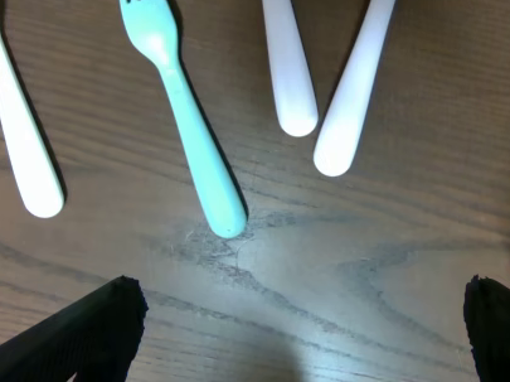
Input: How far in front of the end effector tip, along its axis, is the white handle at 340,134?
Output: 13.8 cm
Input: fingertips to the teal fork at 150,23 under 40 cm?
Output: Yes
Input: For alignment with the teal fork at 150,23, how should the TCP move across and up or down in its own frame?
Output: 7.8 cm to the left; 4.1 cm up
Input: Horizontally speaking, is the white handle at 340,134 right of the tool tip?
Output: Yes
